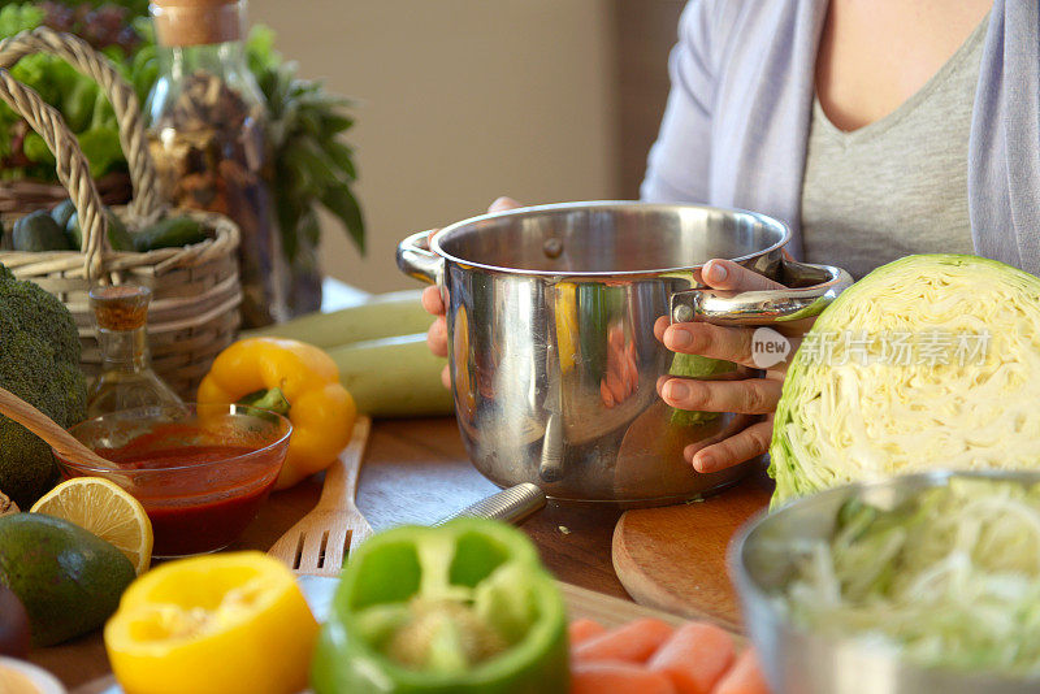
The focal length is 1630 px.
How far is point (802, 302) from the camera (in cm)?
85.7
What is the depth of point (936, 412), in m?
0.801
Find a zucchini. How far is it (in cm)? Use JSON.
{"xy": [355, 322], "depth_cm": 127.6}
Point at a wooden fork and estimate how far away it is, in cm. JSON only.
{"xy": [329, 516], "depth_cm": 96.3}
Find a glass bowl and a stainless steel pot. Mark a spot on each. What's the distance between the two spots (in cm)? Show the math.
Glass bowl: pixel (187, 467), depth ≈ 90.1 cm
Stainless steel pot: pixel (597, 338), depth ≈ 87.0 cm
Offset in the image plane ≈ 23.6 cm
Depth offset = 90.1 − 87.0 = 3.1 cm
Distance = √(offset in the image plane² + depth offset²) = √(23.6² + 3.1²) = 23.8 cm
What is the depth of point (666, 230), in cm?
102.8
